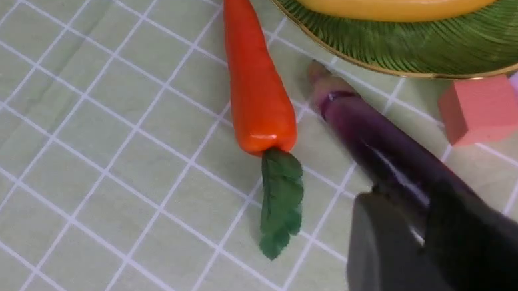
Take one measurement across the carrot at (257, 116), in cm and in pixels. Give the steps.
True span ≈ 4.1 cm
Opposite edges: (232, 121), (293, 110)
Apparent span = sqrt((293 - 232)^2 + (121 - 110)^2) = 62 px
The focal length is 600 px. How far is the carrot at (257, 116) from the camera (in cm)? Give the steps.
Depth = focal length * true span / apparent span = 600 * 4.1 / 62 = 39.7 cm
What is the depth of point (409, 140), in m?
0.39
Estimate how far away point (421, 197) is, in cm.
37.1
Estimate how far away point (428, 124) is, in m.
0.43
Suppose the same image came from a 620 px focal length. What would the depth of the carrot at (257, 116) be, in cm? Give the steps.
Depth = focal length * true span / apparent span = 620 * 4.1 / 62 = 41.0 cm
